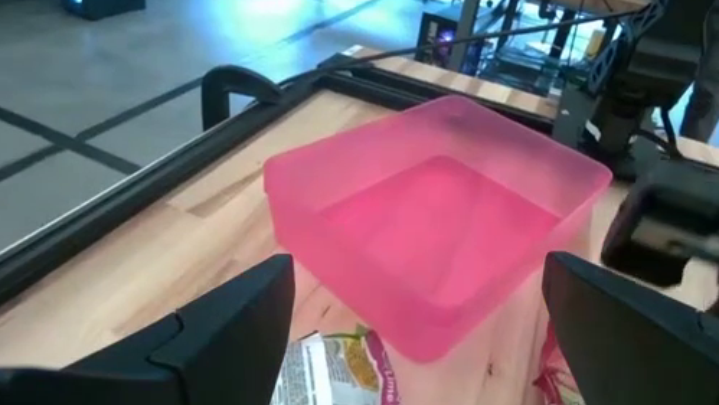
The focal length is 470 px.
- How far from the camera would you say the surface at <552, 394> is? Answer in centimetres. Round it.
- Depth: 25 centimetres.
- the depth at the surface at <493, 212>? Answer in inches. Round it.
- 18 inches or so.
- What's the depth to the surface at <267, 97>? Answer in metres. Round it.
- The surface at <267, 97> sits about 0.54 metres away.
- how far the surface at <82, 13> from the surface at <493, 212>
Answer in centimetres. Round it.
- It comes to 341 centimetres.
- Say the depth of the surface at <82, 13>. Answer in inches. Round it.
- About 119 inches.
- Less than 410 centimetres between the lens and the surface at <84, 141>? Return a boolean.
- True
